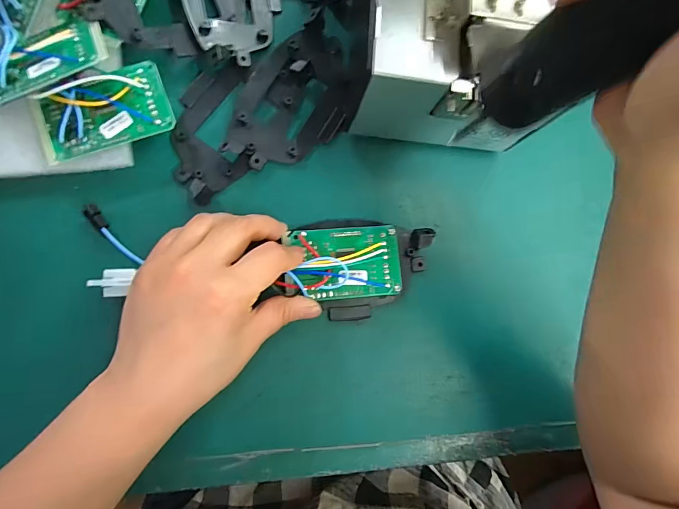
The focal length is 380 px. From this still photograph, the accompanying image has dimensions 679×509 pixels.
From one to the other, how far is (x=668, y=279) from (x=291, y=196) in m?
0.21

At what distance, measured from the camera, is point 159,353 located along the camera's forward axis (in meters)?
0.18

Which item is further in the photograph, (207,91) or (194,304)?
(207,91)

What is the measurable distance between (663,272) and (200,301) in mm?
190

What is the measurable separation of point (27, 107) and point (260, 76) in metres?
0.15

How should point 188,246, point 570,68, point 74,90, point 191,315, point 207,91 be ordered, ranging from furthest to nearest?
point 207,91 > point 74,90 > point 188,246 > point 191,315 > point 570,68

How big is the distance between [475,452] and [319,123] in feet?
0.86

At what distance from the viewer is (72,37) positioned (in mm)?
239

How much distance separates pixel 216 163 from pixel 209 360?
140 mm

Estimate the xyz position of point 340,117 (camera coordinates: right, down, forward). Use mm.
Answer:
(0, -101, 283)

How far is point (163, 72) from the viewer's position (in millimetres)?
267

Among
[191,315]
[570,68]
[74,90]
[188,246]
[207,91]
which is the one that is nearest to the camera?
[570,68]

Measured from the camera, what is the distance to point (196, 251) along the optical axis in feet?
0.67

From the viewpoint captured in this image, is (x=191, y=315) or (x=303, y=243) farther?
(x=303, y=243)

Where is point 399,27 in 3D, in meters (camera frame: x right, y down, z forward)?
(0.033, -0.124, 0.214)

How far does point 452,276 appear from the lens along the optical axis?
0.937ft

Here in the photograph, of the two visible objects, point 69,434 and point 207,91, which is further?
point 207,91

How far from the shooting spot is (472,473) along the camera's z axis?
41.8cm

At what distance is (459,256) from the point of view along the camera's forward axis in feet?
0.94

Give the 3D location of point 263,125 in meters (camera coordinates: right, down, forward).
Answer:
(-0.055, -0.093, 0.274)

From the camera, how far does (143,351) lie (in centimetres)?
18.8

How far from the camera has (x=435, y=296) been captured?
11.21 inches
